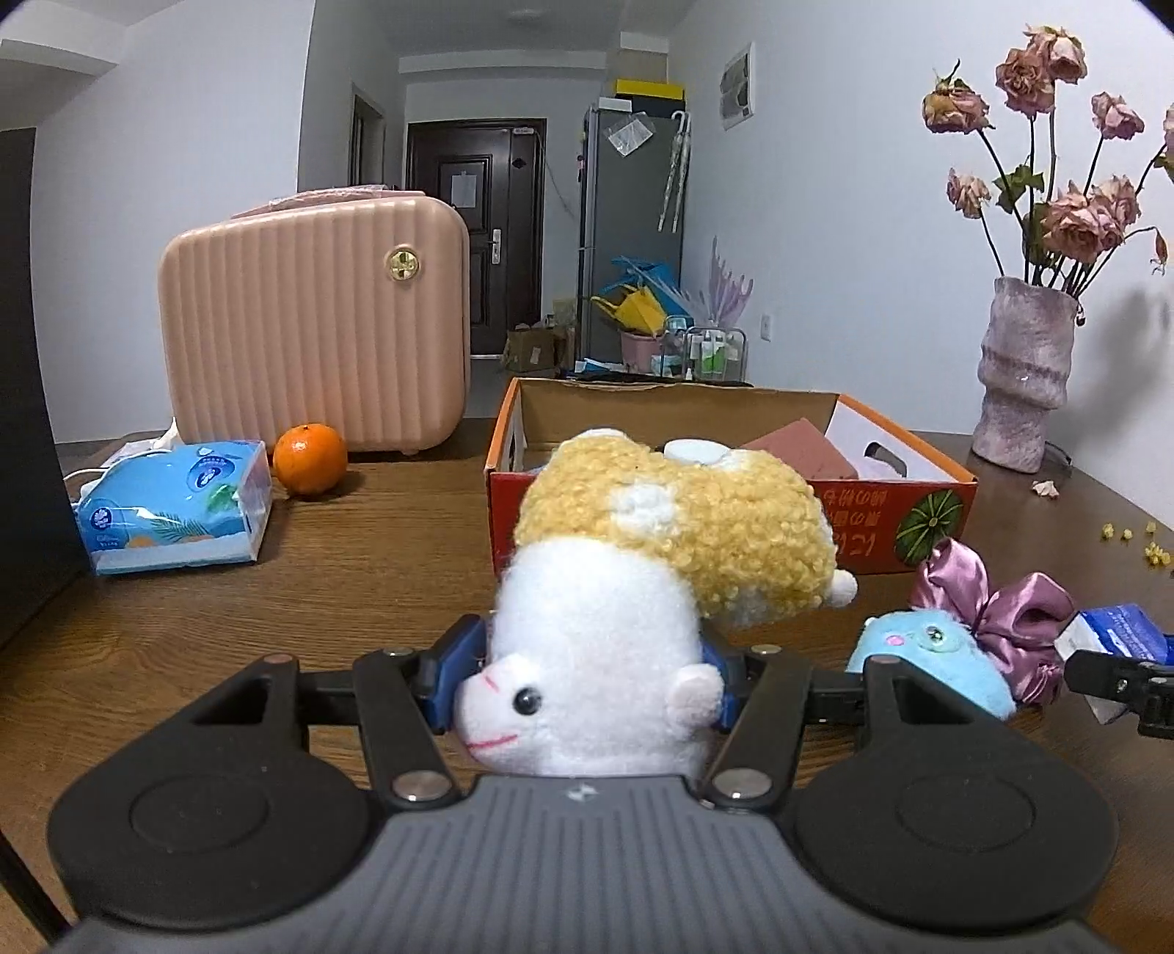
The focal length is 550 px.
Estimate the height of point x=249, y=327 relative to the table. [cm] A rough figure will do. Approximately 14 cm
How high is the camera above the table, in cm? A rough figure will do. Approximately 18 cm
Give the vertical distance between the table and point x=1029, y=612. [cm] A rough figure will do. Approximately 4 cm
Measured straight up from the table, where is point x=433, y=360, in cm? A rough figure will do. Approximately 10 cm
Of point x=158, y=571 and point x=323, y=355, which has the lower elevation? Point x=158, y=571
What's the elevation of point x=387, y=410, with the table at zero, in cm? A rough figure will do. Approximately 5 cm
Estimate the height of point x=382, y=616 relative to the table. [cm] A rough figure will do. Approximately 0 cm
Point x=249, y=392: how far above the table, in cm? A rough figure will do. Approximately 8 cm
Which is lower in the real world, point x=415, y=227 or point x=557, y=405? Point x=557, y=405
